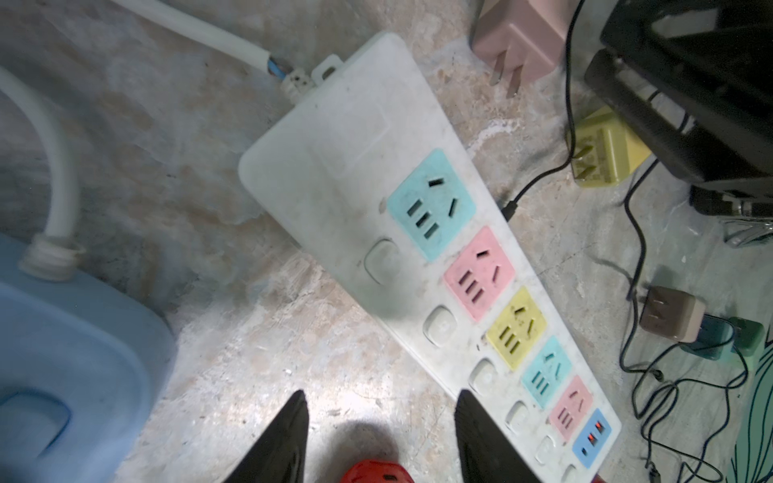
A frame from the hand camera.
[request] how to center the jaws on the white power strip at pixel x=360, y=172? left or right, up or down, how much
Use metres. A rough figure will do.
[reply] left: 0.01m, then up: 0.06m
[request] How much further along its pointing direction must the tool tip go to reach the level of the white power strip at pixel x=360, y=172 (metres)? A rough figure will do.
[reply] around 0.04m
